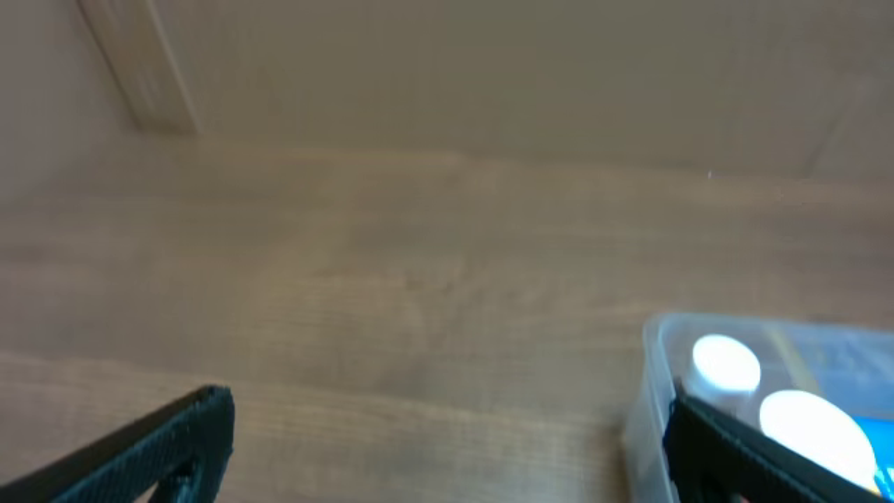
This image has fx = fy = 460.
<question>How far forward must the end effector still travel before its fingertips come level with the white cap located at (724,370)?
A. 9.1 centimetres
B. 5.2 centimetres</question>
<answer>A. 9.1 centimetres</answer>
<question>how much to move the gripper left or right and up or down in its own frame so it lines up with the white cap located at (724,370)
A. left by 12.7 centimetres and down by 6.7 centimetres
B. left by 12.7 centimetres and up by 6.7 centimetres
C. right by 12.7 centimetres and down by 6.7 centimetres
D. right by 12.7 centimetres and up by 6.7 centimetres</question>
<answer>C. right by 12.7 centimetres and down by 6.7 centimetres</answer>
